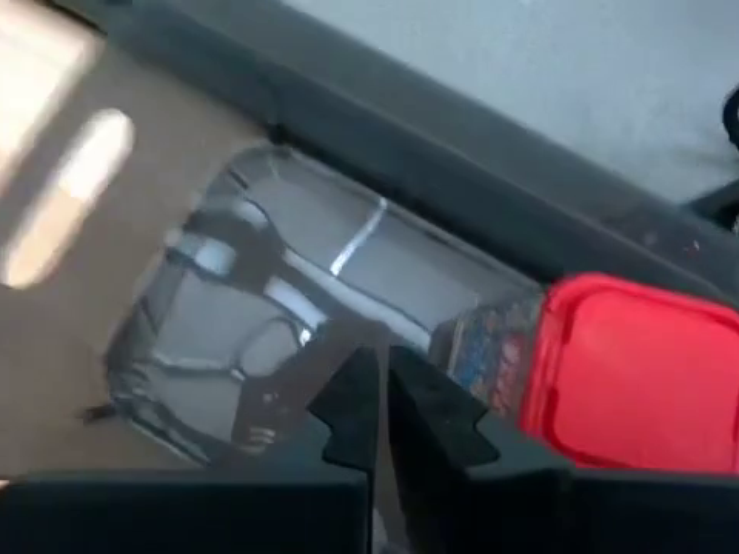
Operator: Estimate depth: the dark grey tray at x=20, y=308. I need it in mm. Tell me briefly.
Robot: 187 millimetres from the camera.
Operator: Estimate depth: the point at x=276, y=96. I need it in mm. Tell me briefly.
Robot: 185 millimetres from the camera.
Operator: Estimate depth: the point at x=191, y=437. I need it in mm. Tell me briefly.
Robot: 183 millimetres from the camera.
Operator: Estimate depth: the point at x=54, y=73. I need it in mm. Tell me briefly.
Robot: 203 millimetres from the camera.
